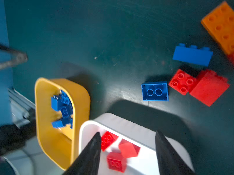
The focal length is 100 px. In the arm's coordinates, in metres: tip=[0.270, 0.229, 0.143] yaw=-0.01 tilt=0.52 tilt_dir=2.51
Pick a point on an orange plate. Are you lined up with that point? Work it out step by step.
Orange plate: at (227, 27)
Spot straight below the gripper: (148, 98)
Gap right in the image ≈ 0.105 m
Gap up in the image ≈ 0.111 m
Image right, in the arm's axes = (cos(yaw), sin(yaw)) = (cos(-0.01), sin(-0.01)) = (1.000, -0.010)
Image up, in the arm's axes = (-sin(yaw), cos(yaw)) = (0.010, 1.000)
Move = gap right × image right + gap up × image up = 0.105 × (1.000, -0.010) + 0.111 × (0.010, 1.000) = (0.106, 0.110) m
Goal = tip + move = (0.270, 0.229) + (0.106, 0.110) = (0.376, 0.339) m
Distance to move = √(0.106² + 0.110²) = 0.153 m
Lined up (within 0.02 m)? 0.153 ≥ 0.02, so no
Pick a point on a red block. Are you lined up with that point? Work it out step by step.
Red block: at (209, 88)
Spot straight below the gripper: (148, 98)
Gap right in the image ≈ 0.089 m
Gap up in the image ≈ 0.031 m
Image right, in the arm's axes = (cos(yaw), sin(yaw)) = (cos(-0.01), sin(-0.01)) = (1.000, -0.010)
Image up, in the arm's axes = (-sin(yaw), cos(yaw)) = (0.010, 1.000)
Move = gap right × image right + gap up × image up = 0.089 × (1.000, -0.010) + 0.031 × (0.010, 1.000) = (0.089, 0.030) m
Goal = tip + move = (0.270, 0.229) + (0.089, 0.030) = (0.359, 0.259) m
Distance to move = √(0.089² + 0.030²) = 0.094 m
Lined up (within 0.02 m)? 0.094 ≥ 0.02, so no
